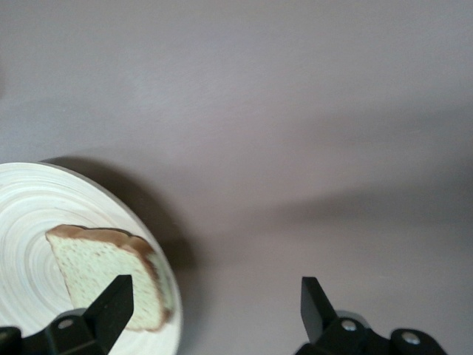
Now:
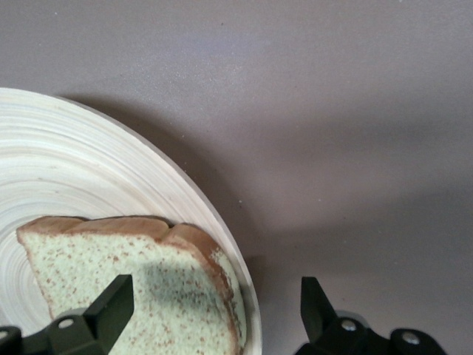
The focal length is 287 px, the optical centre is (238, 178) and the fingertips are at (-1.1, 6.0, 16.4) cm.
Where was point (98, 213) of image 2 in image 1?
[90, 225]
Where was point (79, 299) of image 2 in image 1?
[80, 276]
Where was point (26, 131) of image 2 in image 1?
[46, 182]
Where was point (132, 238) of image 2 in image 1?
[105, 244]
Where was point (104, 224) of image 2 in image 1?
[92, 233]
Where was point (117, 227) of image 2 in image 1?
[98, 236]
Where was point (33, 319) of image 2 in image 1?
[53, 291]
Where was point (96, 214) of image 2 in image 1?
[89, 225]
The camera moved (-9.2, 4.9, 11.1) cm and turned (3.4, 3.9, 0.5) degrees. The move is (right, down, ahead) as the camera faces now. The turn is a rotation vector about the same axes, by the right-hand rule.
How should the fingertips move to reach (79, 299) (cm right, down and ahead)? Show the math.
Same point in image 1: (80, 276)
Lens distortion: small
Without the rotation = (80, 276) rotated by (-3.4, -3.9, -0.5) degrees = (50, 302)
Shift in x = 50 - 79 = -29 px
Pixels from centre = 50 - 238 = -188 px
Depth = (focal length * move right - pixels from centre * move ahead) / shift = (287 * (-9.2) - (-188) * 11.1) / (-29) = (-2640.4 - (-2086.8)) / (-29) = -553.6 / (-29) = 19.1 cm
Right of the camera ~ -10.8 cm
Down from the camera ~ 8.1 cm
From the fingertips = (right, down, depth) - fingertips = (-10.8, 8.1, 19.1) - (-1.1, 6.0, 16.4) = (-9.7, 2.1, 2.7) cm
Between the fingers? no
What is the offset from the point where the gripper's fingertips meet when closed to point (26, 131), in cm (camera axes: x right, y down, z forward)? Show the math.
Same point in image 1: (46, 182)
Lens distortion: small
Without the rotation = (46, 182) rotated by (-3.4, -3.9, -0.5) degrees = (16, 202)
Shift in y = 202 - 131 = 71 px
Pixels from centre = 202 - 178 = 24 px
Depth = (focal length * move down - pixels from centre * move ahead) / shift = (287 * 4.9 - 24 * 11.1) / 71 = (1406.3 - 266.4) / 71 = 1139.9 / 71 = 16.1 cm
Right of the camera = (x - centre x) * depth / focal length = (26 - 238) * 16.1 / 287 = -11.9 cm
Down from the camera = (y - centre y) * depth / focal length = (131 - 178) * 16.1 / 287 = -2.6 cm
From the fingertips = (right, down, depth) - fingertips = (-11.9, -2.6, 16.1) - (-1.1, 6.0, 16.4) = (-10.8, -8.6, -0.3) cm
Between the fingers? no
